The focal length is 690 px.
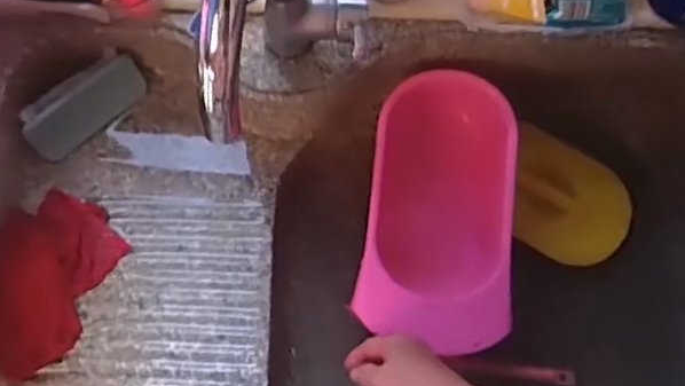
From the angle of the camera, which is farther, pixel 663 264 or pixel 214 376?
pixel 663 264

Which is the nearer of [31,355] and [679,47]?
[31,355]

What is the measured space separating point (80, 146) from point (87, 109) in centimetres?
4.5

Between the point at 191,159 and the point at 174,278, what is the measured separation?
13.5cm

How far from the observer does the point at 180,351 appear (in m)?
0.683

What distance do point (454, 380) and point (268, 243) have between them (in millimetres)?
238

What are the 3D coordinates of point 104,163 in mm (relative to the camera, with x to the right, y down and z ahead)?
(-267, -34, 765)

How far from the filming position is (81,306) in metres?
0.691

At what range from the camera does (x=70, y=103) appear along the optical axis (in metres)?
0.720

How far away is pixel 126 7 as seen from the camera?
0.661 m

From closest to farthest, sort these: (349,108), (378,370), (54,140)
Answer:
(378,370) → (54,140) → (349,108)

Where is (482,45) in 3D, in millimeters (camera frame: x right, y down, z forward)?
(147, -157, 733)

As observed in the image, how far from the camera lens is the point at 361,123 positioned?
0.824 m

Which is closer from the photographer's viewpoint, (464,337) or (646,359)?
(464,337)

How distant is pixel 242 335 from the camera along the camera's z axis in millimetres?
693

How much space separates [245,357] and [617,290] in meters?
0.435

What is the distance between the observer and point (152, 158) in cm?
77.4

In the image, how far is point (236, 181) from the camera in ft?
2.500

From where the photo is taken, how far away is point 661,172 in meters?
0.844

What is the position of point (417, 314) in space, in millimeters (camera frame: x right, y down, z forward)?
(75, 121, 723)

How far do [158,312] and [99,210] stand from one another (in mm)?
131

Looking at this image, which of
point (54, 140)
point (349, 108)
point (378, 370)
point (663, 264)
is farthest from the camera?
point (663, 264)

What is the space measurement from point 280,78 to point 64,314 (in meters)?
0.315
